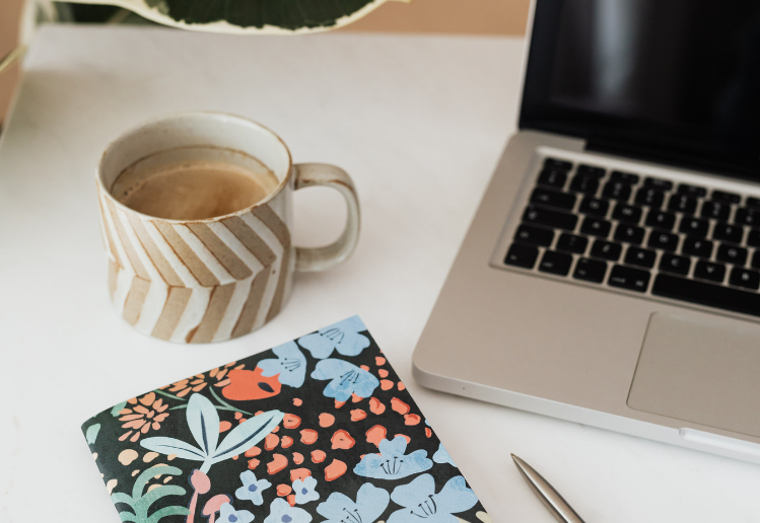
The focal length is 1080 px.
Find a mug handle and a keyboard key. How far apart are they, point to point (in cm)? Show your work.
Mug handle: pixel (351, 221), depth ≈ 51.4 cm
Keyboard key: pixel (549, 218), depth ≈ 55.4 cm
Offset across the image ≈ 10.1 cm
Depth offset = 55.4 − 51.4 = 4.0 cm
Straight-line distance = √(offset across the image² + depth offset²) = √(10.1² + 4.0²) = 10.9 cm
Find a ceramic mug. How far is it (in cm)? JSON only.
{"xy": [214, 248], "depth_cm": 45.9}
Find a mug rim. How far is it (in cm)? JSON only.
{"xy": [183, 115], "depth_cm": 50.7}
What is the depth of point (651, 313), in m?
0.509
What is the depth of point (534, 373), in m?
0.480
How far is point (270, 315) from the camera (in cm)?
51.5
